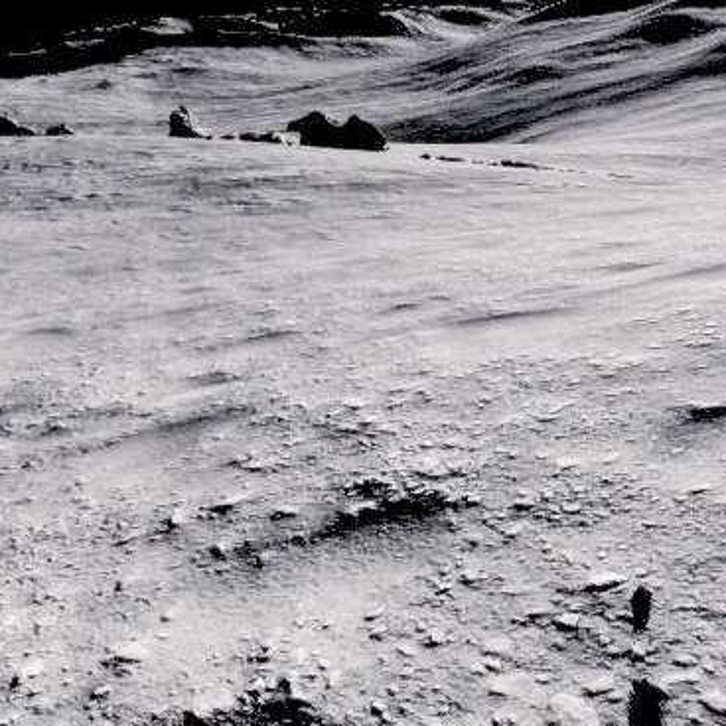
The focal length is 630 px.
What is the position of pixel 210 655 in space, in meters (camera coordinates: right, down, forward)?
(-0.47, 0.91, 1.91)

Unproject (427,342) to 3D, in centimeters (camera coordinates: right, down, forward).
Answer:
(51, -14, 485)

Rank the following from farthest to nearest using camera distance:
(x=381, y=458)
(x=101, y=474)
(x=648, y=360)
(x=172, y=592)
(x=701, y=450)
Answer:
(x=101, y=474), (x=648, y=360), (x=381, y=458), (x=172, y=592), (x=701, y=450)

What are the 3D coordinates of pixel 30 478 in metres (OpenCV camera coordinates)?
(-2.04, 0.74, 4.06)

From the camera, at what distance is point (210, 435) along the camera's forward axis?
156 inches

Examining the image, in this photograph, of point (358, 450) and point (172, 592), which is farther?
point (358, 450)

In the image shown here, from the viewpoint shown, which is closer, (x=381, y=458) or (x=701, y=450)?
(x=701, y=450)

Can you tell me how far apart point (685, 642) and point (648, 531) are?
1.56 feet

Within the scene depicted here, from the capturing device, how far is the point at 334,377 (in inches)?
173

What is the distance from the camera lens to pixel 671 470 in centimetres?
212

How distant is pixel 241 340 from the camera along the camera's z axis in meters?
6.43

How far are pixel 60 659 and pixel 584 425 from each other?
2.18 m

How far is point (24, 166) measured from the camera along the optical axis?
111 ft

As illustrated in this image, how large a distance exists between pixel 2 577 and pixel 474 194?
49.9ft

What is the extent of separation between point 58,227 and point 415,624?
18.4m

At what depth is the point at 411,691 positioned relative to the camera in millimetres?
1526

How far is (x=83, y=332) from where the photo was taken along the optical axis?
8002 millimetres

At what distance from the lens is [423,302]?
643 centimetres

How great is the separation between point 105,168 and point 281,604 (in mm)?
30837

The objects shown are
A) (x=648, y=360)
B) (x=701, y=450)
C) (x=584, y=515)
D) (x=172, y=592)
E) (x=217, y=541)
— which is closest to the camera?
(x=584, y=515)

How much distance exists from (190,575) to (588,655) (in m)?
1.56

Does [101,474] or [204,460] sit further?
[101,474]

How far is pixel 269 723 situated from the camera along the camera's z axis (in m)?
1.57
